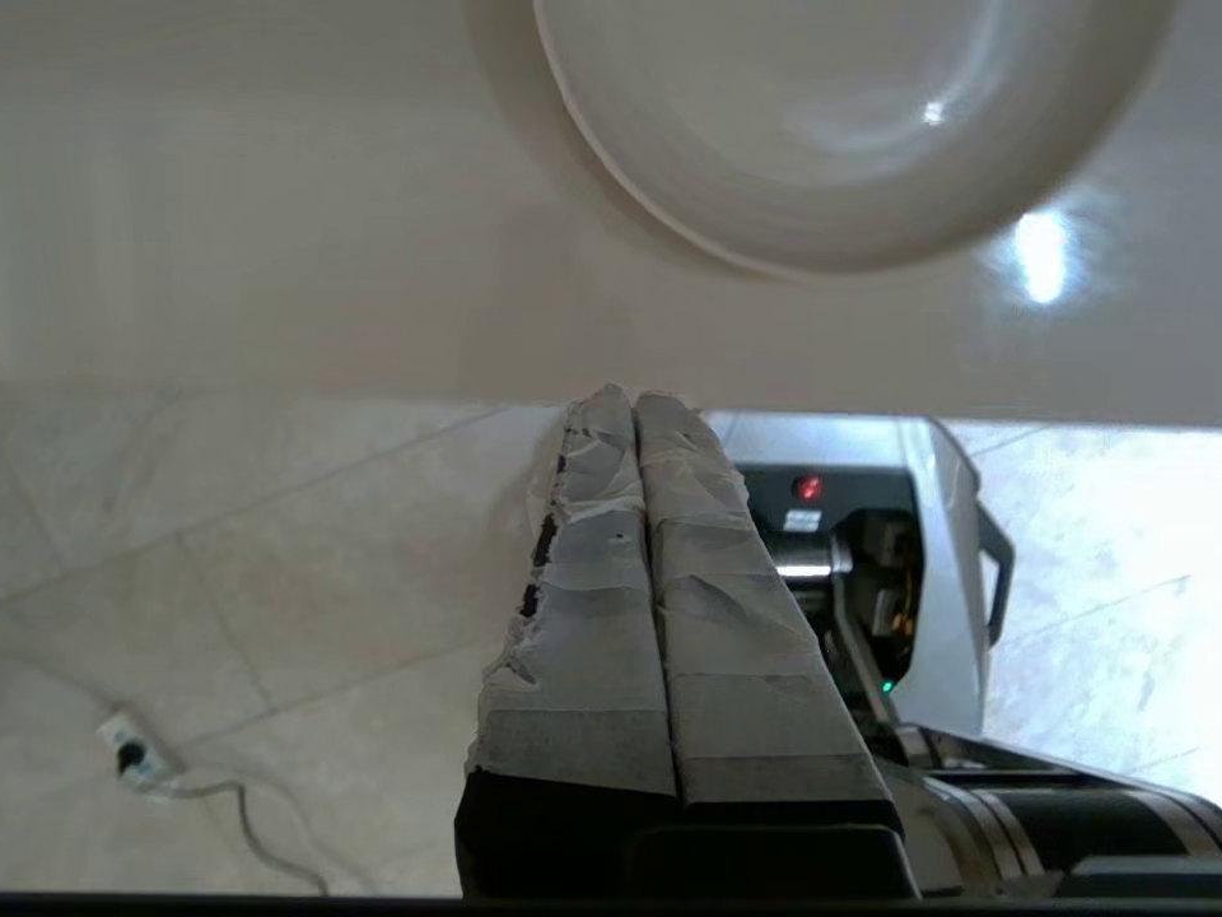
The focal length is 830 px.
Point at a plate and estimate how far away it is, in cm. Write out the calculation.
Location: (843, 129)
Edge pixels: (583, 136), (1104, 136)
Size in the image = 1104 − 583 = 521 px
True size ≈ 16.4 cm
Depth = focal length × true size / size in the image = 830 × 16.4 / 521 = 26.1 cm
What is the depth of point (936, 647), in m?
1.066
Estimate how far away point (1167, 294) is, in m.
0.302
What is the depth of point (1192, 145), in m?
0.288
